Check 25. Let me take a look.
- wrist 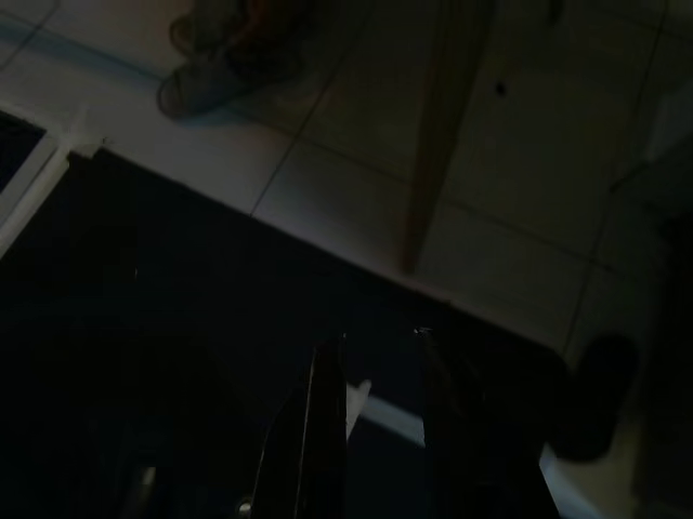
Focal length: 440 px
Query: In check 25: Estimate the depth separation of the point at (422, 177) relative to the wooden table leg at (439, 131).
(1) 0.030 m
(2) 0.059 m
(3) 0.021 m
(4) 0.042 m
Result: 4
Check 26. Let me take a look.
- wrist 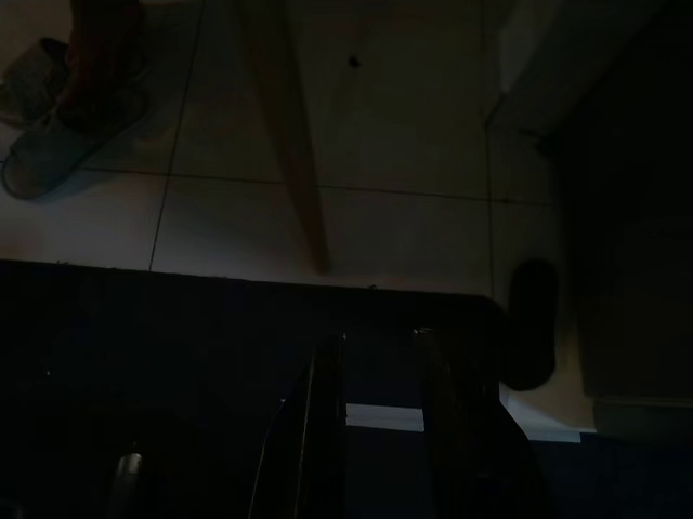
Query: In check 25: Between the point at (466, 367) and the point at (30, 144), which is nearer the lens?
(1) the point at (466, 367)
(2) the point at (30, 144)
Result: 1
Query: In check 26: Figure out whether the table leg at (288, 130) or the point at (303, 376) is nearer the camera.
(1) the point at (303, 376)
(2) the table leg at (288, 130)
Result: 1
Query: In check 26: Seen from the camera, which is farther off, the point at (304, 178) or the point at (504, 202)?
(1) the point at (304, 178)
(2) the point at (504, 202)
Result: 2
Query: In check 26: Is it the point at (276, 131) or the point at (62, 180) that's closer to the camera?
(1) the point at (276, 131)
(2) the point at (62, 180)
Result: 1
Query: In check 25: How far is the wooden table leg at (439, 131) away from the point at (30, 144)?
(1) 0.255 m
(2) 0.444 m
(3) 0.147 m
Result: 2
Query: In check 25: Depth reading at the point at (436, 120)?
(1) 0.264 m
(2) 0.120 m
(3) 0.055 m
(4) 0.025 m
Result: 1
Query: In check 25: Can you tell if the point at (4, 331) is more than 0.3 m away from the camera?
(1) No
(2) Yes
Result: 2
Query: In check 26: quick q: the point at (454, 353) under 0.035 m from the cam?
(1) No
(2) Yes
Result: 1
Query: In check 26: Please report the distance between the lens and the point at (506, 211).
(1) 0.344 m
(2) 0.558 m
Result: 2
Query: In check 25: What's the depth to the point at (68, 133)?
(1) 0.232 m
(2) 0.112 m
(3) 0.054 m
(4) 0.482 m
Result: 4
